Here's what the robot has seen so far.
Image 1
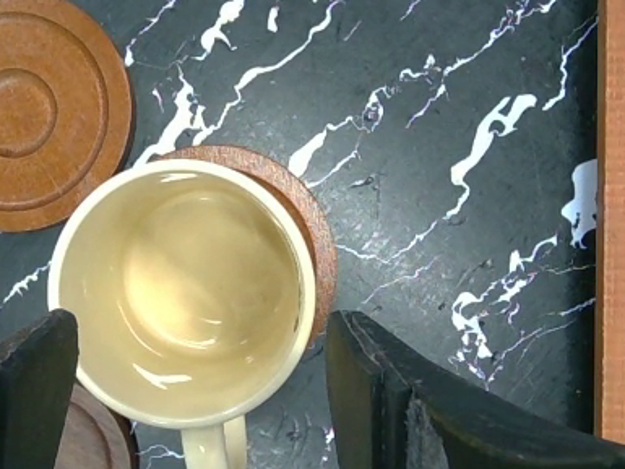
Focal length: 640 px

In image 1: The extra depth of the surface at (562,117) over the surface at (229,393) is 9.8 centimetres.
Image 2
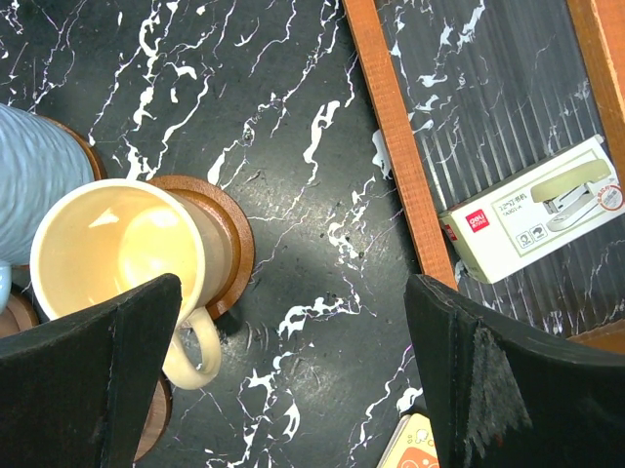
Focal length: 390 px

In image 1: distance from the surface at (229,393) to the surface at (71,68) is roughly 16.7 centimetres
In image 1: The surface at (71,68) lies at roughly 27.7 centimetres from the camera.
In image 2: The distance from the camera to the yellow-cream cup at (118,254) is 23.6 centimetres.
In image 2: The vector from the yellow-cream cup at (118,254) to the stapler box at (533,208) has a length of 26.8 centimetres.
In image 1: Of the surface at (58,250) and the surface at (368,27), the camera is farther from the surface at (368,27).
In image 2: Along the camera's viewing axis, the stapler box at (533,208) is 25.4 centimetres out.
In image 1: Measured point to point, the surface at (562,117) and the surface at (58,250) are 22.8 centimetres apart.
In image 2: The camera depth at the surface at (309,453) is 28.7 centimetres.
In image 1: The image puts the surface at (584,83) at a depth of 30.2 centimetres.
